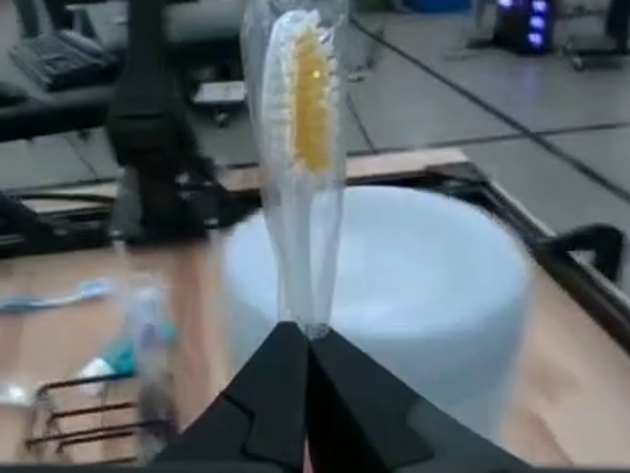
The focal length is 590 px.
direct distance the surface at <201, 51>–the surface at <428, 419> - 611 mm
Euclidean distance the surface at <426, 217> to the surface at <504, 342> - 59 mm
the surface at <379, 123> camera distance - 3571 mm
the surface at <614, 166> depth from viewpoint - 2929 mm
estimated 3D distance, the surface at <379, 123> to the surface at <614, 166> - 1258 mm
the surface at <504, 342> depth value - 187 mm
